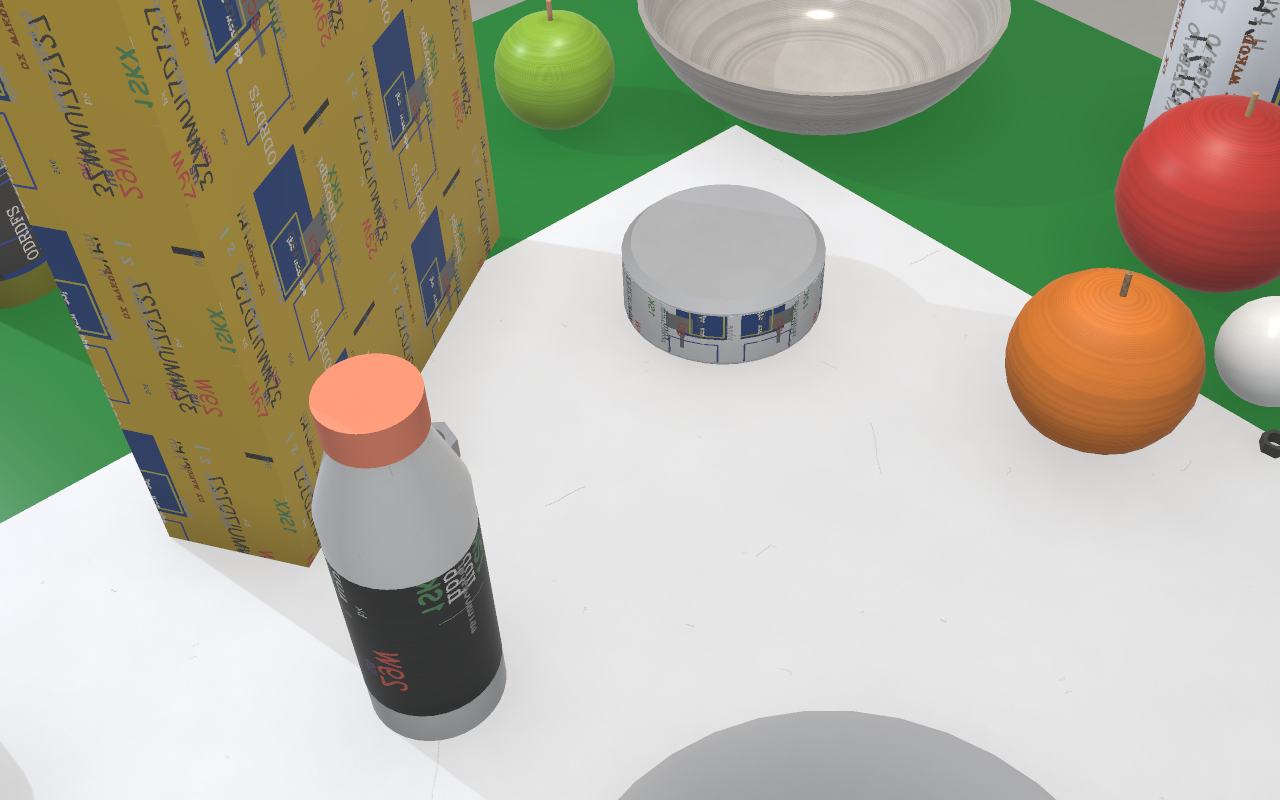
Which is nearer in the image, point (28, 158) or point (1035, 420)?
point (28, 158)

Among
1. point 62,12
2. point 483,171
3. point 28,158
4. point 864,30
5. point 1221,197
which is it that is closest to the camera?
point 62,12

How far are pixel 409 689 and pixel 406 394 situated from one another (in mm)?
109

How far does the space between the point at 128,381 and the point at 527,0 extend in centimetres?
42.0

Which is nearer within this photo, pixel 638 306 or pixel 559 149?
pixel 638 306

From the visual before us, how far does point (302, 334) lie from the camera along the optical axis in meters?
0.440

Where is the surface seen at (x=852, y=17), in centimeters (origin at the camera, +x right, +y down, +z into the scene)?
(11.6, -20.9, 72.0)

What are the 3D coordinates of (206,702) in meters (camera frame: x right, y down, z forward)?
(-0.144, 0.100, 0.438)

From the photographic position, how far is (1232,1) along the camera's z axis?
0.557 meters

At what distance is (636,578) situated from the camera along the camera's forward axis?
0.469 m

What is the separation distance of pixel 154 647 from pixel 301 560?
57 mm

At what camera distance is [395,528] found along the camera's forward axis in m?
0.355

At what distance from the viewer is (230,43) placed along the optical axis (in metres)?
0.368

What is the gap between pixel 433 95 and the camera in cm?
50.9

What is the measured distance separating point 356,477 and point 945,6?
1.553 ft

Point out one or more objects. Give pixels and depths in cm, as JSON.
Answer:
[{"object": "bottle", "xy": [405, 550], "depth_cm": 35.9}]

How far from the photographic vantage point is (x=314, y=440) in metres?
0.462

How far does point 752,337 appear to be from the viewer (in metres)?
0.531
